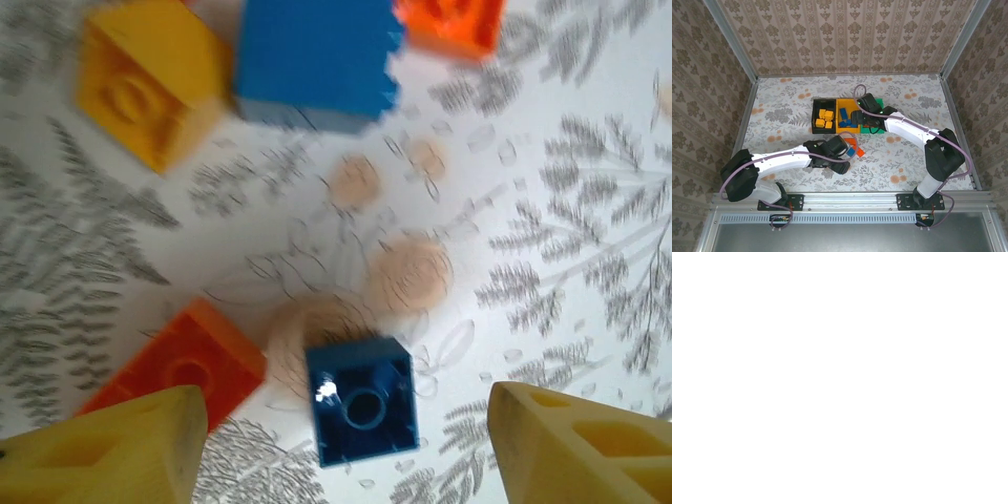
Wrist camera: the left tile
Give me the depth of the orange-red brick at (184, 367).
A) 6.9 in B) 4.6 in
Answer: B
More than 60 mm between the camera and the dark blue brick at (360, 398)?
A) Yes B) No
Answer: A
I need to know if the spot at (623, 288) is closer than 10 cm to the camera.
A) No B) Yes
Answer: A
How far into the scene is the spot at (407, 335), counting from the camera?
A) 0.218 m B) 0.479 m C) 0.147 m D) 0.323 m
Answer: C
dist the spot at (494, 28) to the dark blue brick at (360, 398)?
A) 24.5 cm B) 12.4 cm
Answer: B
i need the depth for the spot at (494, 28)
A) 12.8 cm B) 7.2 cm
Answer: A
